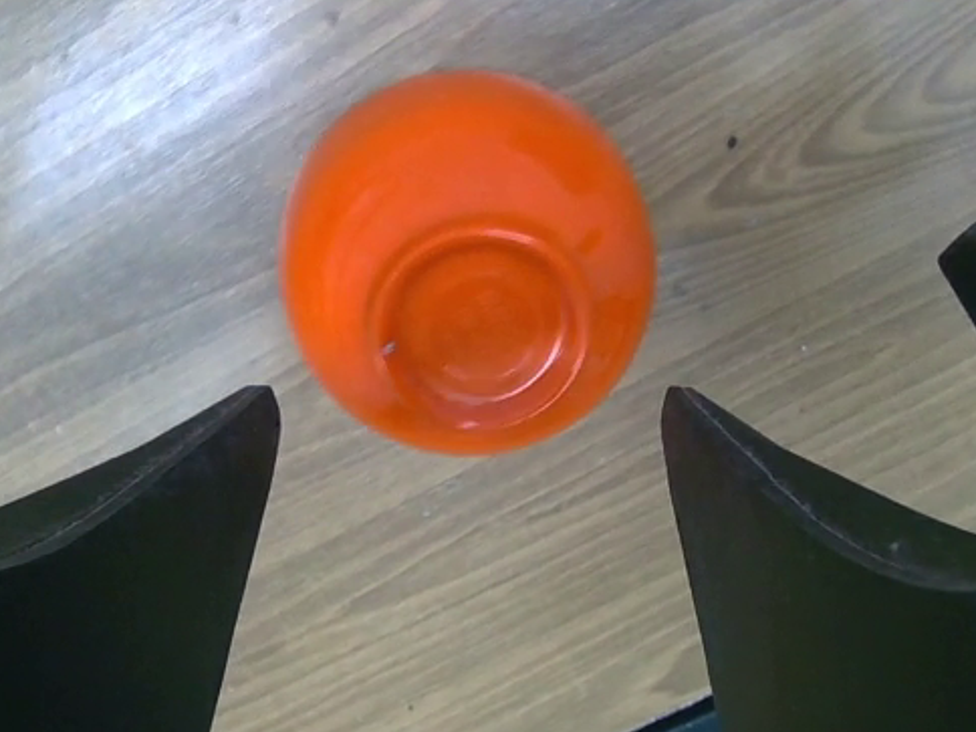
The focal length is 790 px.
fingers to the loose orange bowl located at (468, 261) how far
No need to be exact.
~41 mm
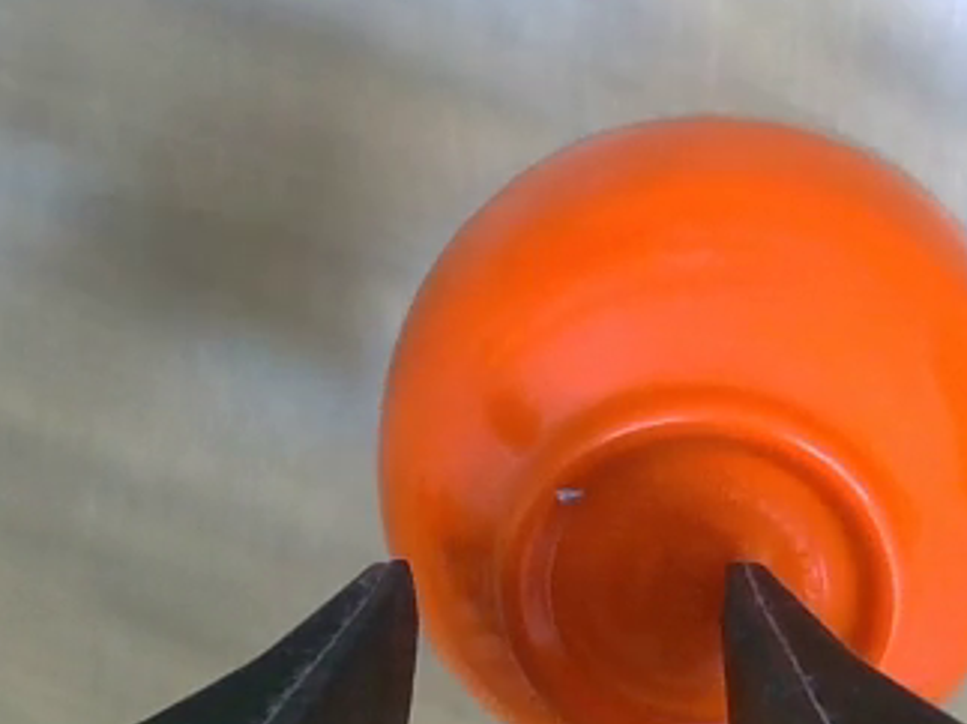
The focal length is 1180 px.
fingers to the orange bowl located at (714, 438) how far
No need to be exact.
~28 mm
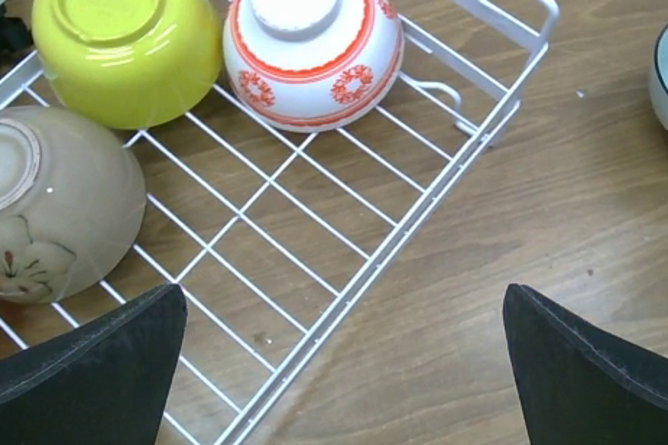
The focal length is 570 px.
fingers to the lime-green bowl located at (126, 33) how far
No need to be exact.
~233 mm
